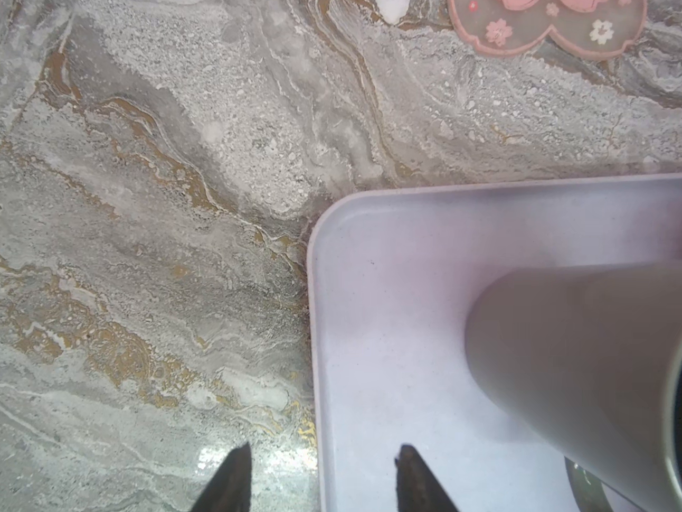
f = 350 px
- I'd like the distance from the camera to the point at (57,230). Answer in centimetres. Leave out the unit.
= 19.0
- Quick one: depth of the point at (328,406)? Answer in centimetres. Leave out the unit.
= 19.3
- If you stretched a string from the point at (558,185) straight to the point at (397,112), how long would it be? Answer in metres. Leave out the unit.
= 0.097
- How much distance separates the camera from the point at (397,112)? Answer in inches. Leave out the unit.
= 8.3
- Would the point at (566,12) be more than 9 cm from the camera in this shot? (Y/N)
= Y.
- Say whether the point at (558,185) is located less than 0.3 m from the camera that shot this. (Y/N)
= Y.
